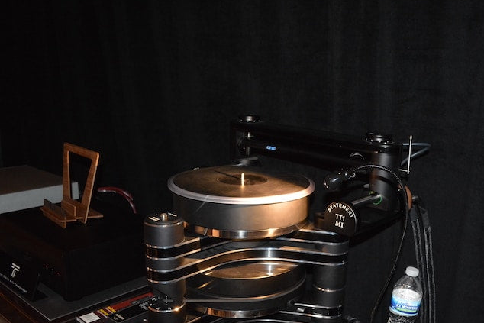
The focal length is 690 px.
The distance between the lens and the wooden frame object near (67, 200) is 1829 mm.
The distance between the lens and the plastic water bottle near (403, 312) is 1540 mm.
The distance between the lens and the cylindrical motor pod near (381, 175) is 1413 mm.
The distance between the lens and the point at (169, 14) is 2142 mm.
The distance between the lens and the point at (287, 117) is 1906 mm.
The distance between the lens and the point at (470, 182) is 1592 mm.
